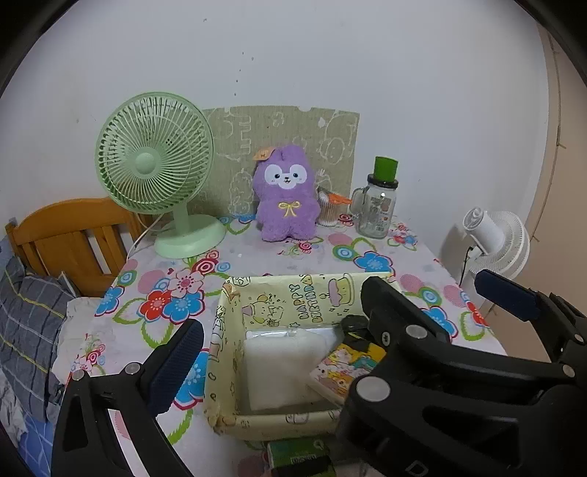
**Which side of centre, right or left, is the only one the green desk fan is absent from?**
right

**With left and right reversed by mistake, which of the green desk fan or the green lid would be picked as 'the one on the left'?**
the green lid

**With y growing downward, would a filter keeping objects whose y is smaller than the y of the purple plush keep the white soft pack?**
no

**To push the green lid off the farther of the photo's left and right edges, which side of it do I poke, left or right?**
right

